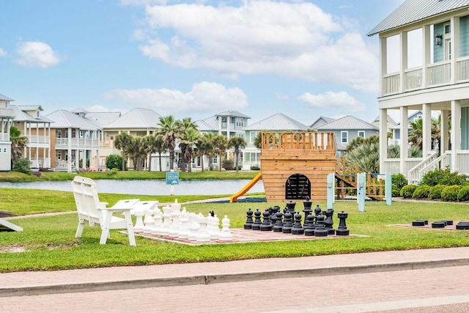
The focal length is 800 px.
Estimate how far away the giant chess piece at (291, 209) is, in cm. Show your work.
Endpoints: (291, 200), (292, 217)
Actual size: about 34.5 cm
Size in the image = sqrt((292 - 291)^2 + (217 - 200)^2) = 17 px
Depth = focal length * actual size / size in the image = 800 * 34.5 / 17 = 1623.5 cm
